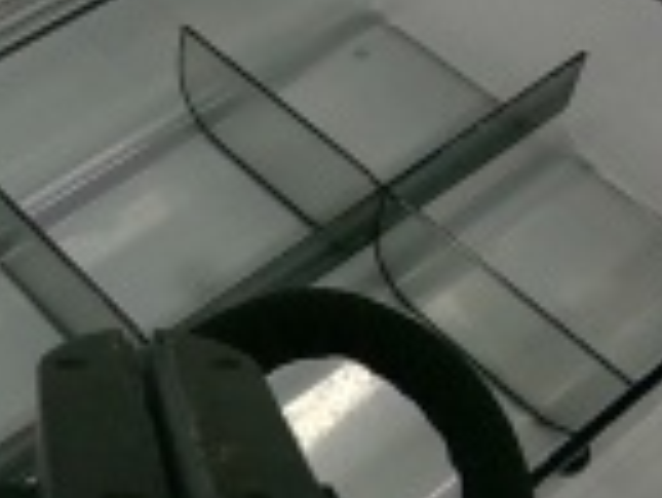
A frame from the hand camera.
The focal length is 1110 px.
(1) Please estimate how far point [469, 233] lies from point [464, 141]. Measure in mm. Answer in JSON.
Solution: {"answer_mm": 23}
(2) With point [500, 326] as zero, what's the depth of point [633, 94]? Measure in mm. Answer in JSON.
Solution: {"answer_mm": 35}
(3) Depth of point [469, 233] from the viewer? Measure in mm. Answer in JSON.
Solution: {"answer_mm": 255}
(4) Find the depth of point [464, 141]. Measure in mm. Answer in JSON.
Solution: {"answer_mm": 242}
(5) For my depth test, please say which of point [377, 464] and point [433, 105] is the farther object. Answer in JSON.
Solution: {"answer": "point [433, 105]"}
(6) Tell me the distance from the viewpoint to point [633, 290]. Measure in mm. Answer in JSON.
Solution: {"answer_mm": 253}
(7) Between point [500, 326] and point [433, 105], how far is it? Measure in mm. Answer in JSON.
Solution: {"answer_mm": 74}
